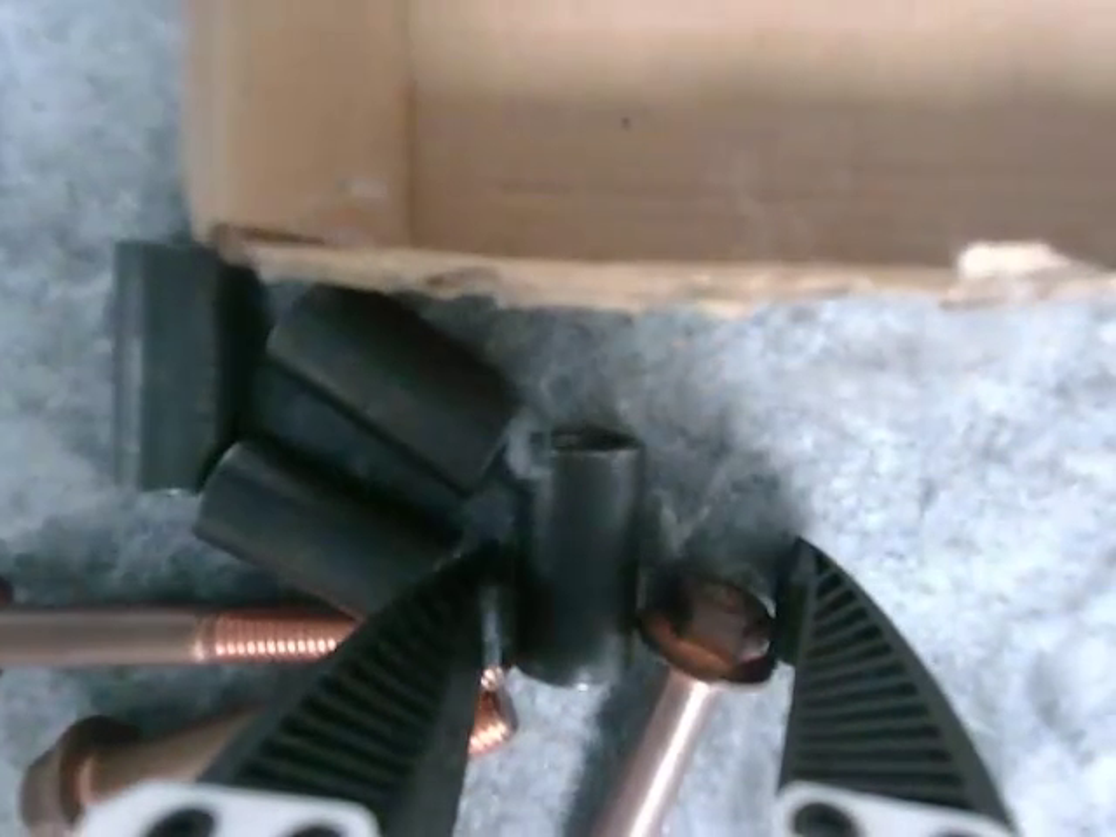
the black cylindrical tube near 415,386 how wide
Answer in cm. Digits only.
1.6

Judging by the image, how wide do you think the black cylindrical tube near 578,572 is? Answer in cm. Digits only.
1.6

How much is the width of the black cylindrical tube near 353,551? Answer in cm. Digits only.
1.5

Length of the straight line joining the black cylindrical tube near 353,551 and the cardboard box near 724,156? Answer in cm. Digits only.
7.6

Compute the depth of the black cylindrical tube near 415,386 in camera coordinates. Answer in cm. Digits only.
10.5

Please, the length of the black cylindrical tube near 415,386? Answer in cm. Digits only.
3.3

